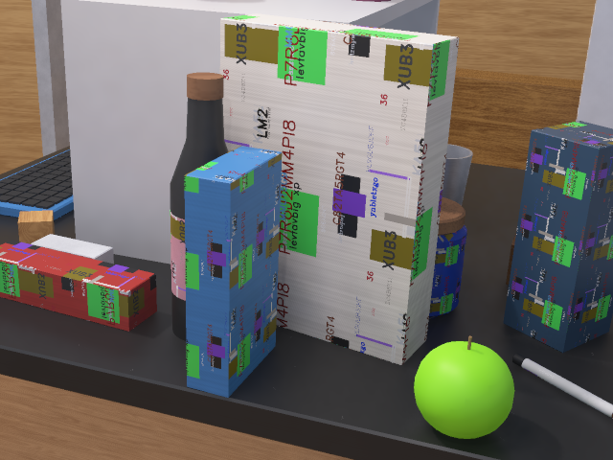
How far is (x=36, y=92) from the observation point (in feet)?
11.603

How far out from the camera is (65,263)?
77.5cm

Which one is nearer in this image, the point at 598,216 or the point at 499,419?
the point at 499,419

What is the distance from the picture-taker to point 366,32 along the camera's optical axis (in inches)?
25.66

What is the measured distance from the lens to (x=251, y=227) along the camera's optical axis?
62.9 centimetres

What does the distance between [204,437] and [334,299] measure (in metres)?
1.382

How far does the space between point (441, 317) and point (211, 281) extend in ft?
0.892

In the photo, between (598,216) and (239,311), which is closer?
(239,311)

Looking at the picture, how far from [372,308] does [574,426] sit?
0.610 ft

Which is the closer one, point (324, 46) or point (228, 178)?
point (228, 178)

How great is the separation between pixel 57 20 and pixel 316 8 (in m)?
2.546

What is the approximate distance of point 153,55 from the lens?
0.806 meters

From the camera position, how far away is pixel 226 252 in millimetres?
601

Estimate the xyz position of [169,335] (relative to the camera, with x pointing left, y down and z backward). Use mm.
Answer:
(123, 95, -735)

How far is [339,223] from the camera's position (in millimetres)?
692

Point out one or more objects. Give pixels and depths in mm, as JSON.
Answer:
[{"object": "box", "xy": [77, 286], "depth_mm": 745}]

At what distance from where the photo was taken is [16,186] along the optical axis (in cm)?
104.6

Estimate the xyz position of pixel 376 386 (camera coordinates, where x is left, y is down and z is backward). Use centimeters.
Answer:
(-5.8, 12.8, -67.0)
